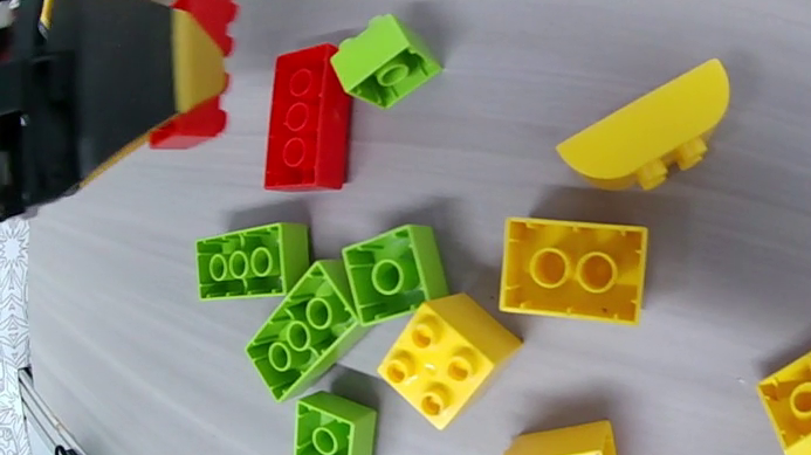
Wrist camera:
If the photo were cut along a vertical line running between the yellow lego at 449,350 and the yellow block at 665,128, which piece would hold the yellow lego at 449,350, the right or left one?
=> left
After releasing the yellow block at 665,128, which way in the camera image should the wrist move to get to the yellow lego at 449,350, left or right?
=> left
